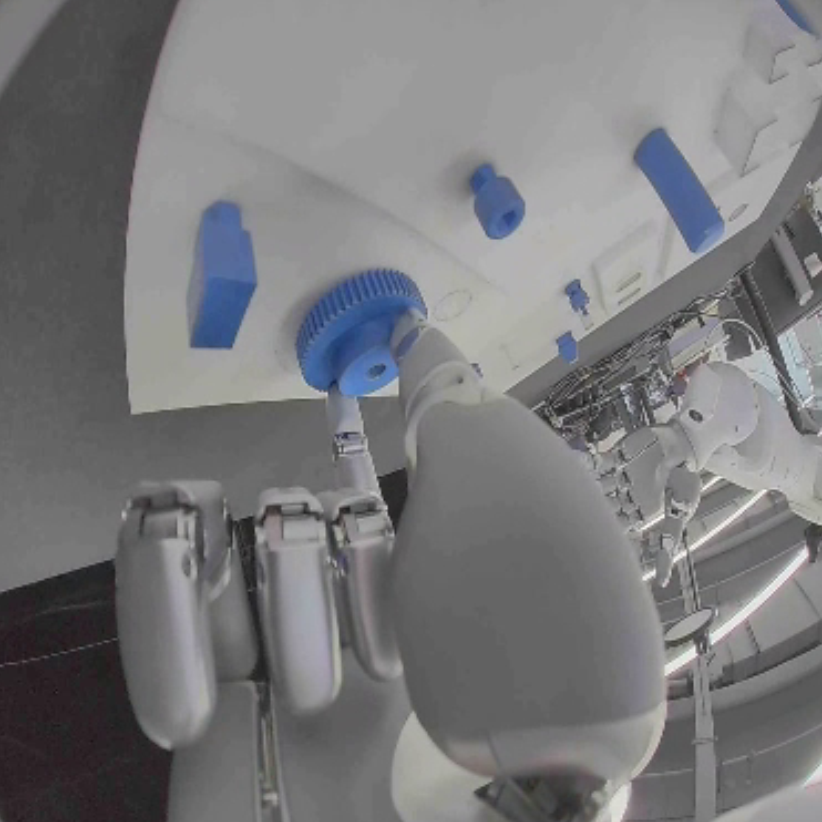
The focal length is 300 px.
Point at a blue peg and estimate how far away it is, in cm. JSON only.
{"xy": [495, 202], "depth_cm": 6.6}
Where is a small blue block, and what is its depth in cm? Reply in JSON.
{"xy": [220, 273], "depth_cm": 5.1}
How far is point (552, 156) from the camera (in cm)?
7.0
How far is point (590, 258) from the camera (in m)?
0.163
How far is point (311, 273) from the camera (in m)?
0.095
